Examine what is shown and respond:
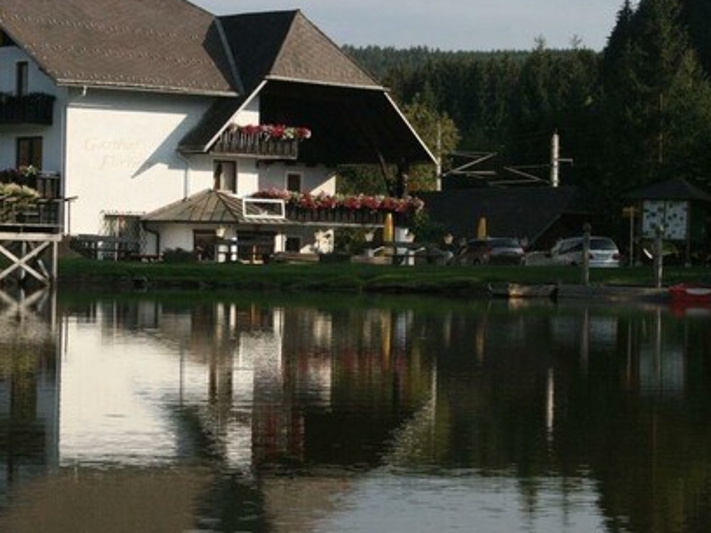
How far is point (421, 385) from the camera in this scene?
25.0 meters

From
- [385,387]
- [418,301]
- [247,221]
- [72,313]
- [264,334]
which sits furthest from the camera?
[247,221]

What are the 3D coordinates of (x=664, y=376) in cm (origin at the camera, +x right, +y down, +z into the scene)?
(418, 149, 2755)

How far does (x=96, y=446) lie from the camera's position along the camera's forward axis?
58.5ft

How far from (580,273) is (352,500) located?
45.6 m

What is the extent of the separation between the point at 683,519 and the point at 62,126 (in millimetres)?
62607

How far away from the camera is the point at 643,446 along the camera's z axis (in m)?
19.1

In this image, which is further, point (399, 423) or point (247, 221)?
point (247, 221)

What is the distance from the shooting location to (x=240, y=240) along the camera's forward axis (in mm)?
76455

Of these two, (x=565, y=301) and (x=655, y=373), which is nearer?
(x=655, y=373)

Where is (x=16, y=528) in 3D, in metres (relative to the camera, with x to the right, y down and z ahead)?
(-2.29, 1.77, 13.62)

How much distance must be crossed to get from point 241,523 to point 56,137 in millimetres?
63110

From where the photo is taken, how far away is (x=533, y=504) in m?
15.4

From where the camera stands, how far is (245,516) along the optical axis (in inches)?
569

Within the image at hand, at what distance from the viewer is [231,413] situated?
21.1 m

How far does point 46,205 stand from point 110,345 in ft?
119

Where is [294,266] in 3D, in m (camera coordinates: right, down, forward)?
(-1.96, 0.00, 64.85)

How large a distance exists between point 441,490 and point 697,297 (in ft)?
129

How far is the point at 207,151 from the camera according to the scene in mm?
77803

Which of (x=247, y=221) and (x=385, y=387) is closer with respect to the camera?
(x=385, y=387)

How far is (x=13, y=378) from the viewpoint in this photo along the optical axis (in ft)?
79.4

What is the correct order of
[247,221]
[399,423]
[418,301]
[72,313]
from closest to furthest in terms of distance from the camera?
[399,423]
[72,313]
[418,301]
[247,221]

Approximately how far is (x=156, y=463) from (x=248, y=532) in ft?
10.3
